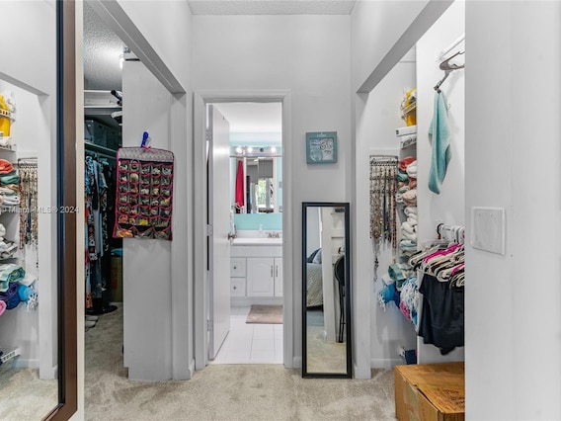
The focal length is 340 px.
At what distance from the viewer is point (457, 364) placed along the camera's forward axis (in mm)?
2016

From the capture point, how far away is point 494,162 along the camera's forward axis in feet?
3.24

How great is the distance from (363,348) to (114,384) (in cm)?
180

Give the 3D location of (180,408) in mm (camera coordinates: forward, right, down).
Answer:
(2104, -625, 1233)

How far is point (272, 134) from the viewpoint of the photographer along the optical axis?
4.89 m

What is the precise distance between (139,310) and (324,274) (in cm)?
139

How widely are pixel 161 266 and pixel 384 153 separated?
6.20 feet

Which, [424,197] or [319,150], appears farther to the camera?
[319,150]

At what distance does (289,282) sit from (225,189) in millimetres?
1214

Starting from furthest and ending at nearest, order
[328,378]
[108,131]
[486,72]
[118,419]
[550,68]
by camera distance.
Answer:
[108,131] > [328,378] > [118,419] > [486,72] > [550,68]

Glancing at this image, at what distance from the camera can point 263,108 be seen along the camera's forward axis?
12.2ft

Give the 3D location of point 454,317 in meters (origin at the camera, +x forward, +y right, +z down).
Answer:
(1.81, 0.91, 0.56)

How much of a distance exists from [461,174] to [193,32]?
2167 mm

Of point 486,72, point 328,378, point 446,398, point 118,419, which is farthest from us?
point 328,378

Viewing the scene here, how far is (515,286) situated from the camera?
0.90m

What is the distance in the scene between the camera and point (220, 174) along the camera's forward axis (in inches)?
123

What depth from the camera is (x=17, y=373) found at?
87cm

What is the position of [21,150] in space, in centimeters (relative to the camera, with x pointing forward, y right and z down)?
(87, -68, -16)

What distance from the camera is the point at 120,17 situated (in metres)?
1.45

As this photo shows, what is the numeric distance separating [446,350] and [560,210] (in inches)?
54.1

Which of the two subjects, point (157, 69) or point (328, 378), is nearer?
point (157, 69)

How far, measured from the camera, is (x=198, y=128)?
256cm

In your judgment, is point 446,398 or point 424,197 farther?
point 424,197
